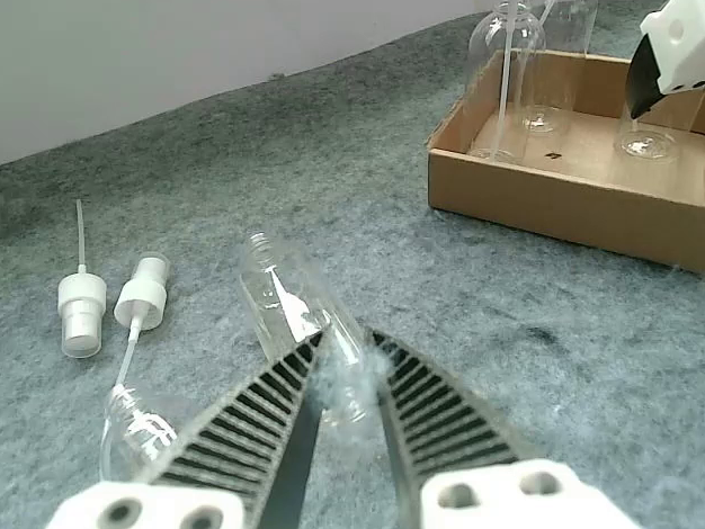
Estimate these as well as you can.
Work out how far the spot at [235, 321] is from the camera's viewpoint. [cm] Approximately 26.4 centimeters
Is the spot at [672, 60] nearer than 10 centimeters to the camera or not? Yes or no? No
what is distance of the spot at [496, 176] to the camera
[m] Approximately 0.275 meters
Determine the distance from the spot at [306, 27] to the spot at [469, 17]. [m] Approximately 0.181 meters
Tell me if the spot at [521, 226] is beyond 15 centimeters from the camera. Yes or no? Yes
